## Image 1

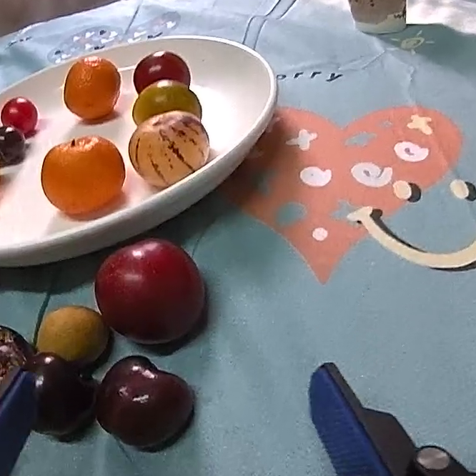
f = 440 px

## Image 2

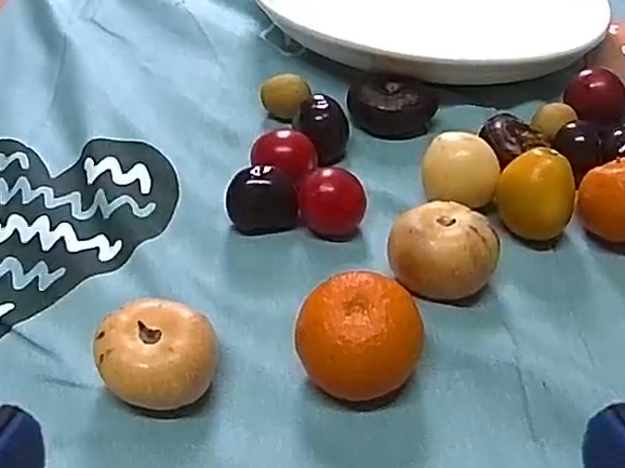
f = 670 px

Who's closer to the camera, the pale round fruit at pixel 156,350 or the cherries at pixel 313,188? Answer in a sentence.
The nearer to the camera, of the pale round fruit at pixel 156,350 and the cherries at pixel 313,188, is the pale round fruit.
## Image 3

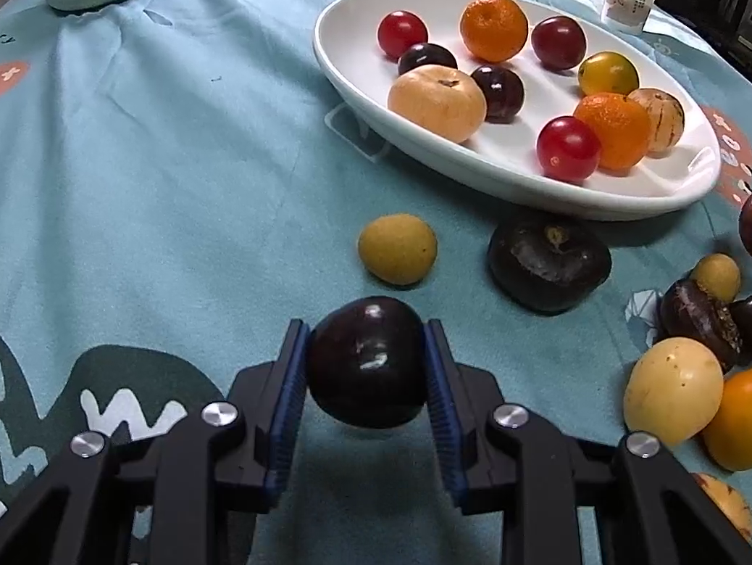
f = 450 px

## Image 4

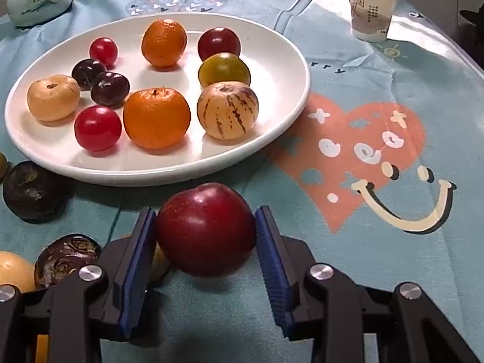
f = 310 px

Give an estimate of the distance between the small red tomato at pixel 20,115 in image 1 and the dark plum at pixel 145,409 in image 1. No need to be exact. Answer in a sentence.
In the real scene, the small red tomato at pixel 20,115 in image 1 and the dark plum at pixel 145,409 in image 1 are separated by 26 centimeters, point to point.
